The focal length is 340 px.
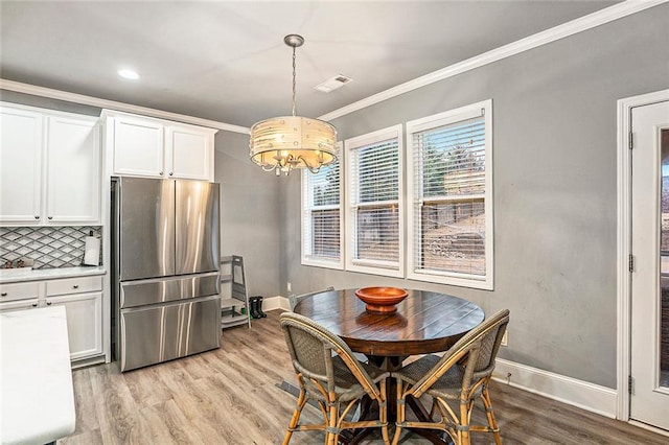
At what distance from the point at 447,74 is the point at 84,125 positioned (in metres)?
3.61

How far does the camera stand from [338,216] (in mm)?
4441

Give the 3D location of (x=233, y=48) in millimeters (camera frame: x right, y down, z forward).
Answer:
(-813, -1402, 2764)

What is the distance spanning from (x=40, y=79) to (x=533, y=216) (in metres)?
4.60

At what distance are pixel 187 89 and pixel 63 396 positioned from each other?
3358mm

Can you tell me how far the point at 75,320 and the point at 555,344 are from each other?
410cm

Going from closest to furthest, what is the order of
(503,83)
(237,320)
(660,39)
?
(660,39) < (503,83) < (237,320)

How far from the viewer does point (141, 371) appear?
125 inches

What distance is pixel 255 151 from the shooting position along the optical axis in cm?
232

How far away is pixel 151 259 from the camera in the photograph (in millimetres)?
3297

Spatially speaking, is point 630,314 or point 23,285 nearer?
point 630,314

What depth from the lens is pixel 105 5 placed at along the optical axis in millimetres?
2236

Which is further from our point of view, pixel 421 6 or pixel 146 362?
pixel 146 362

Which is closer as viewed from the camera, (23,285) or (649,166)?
(649,166)

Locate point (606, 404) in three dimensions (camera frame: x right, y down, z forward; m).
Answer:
(1.86, 1.24, 2.34)

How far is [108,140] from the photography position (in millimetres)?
3309

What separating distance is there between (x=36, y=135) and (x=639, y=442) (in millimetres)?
5213

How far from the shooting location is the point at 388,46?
2.76m

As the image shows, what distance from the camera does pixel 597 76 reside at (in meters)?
2.39

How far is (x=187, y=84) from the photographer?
11.3ft

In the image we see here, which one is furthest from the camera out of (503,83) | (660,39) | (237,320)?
(237,320)

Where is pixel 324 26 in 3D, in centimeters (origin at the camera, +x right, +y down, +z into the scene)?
(-7, -141, 247)

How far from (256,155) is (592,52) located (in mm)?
2453
